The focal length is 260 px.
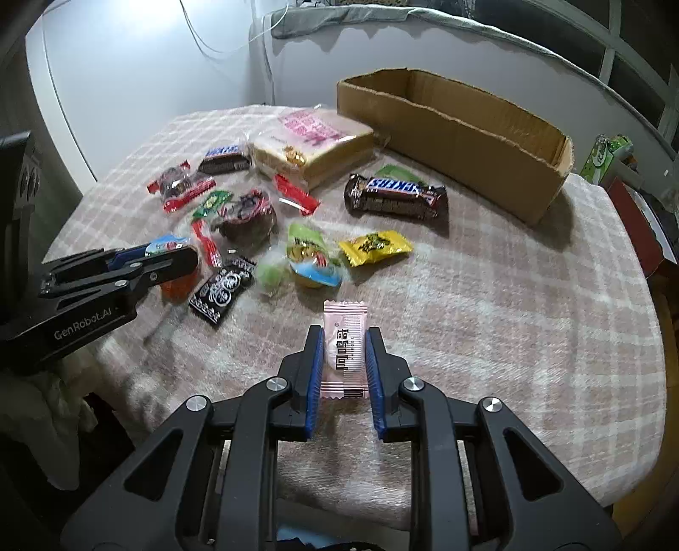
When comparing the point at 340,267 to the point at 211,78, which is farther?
the point at 211,78

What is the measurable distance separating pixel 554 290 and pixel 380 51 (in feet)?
2.343

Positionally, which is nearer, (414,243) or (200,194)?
(414,243)

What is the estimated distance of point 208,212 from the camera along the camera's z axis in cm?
19.8

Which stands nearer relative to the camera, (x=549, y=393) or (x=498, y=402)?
(x=498, y=402)

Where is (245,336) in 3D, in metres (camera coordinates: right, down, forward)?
(-0.055, 0.040, 0.141)

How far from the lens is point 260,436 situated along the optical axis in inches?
2.10

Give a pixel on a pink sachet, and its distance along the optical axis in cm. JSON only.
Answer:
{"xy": [344, 350], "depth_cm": 11.5}

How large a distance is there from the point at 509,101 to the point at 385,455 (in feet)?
1.303

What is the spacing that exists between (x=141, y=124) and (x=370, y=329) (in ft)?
1.845

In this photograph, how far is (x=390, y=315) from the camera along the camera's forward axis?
148 mm

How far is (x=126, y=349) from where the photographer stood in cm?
13.0

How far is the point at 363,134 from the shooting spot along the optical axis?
227mm

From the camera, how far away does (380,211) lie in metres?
0.201

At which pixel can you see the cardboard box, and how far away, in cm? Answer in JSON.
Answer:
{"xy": [463, 144], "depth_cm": 18.9}

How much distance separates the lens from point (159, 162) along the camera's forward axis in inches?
11.17

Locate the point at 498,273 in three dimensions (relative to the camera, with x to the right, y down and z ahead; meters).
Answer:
(0.112, 0.004, 0.163)

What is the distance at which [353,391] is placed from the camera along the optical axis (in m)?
0.109

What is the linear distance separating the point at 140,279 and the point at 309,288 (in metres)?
0.101
